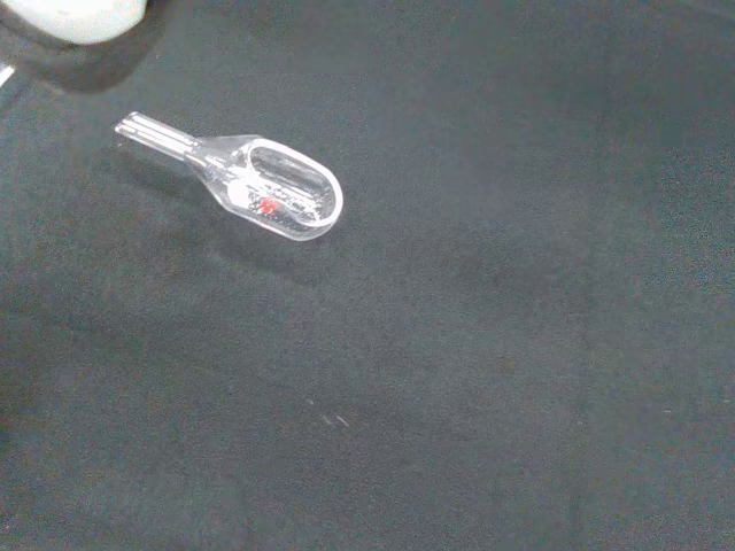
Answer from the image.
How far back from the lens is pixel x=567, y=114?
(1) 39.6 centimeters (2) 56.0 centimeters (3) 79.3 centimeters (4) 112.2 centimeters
1
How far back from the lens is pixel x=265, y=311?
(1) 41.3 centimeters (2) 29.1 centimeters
2
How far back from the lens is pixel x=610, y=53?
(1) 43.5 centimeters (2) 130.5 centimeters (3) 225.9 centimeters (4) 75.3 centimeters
1
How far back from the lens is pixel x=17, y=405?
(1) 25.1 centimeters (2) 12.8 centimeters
1
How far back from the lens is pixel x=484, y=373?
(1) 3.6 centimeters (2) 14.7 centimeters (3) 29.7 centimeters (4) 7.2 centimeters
3
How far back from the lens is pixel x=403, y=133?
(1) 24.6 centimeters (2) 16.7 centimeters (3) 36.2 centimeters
3
